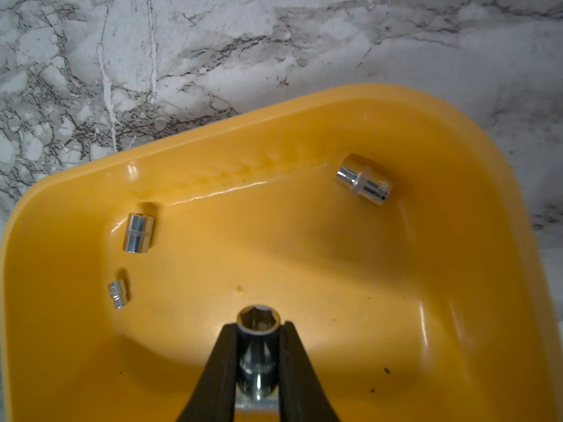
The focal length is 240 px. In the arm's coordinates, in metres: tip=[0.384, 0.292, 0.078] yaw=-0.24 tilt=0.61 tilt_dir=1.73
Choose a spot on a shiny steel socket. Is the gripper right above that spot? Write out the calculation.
Shiny steel socket: pixel (258, 356)
Where the gripper would land: (260, 340)
Error right in the picture ≈ 0.004 m
Error up in the picture ≈ 0.003 m
Picture right, in the arm's axes = (cos(yaw), sin(yaw)) = (cos(-0.24), sin(-0.24)) = (0.971, -0.238)
Picture up, in the arm's axes = (-sin(yaw), cos(yaw)) = (0.238, 0.971)
Move = error right × picture right + error up × picture up = 0.004 × (0.971, -0.238) + 0.003 × (0.238, 0.971) = (0.005, 0.002) m
New position = tip + move = (0.384, 0.292) + (0.005, 0.002) = (0.389, 0.294) m
Length of the move = √(0.005² + 0.002²) = 0.005 m
Lined up (within 0.02 m)? 0.005 < 0.02, so yes
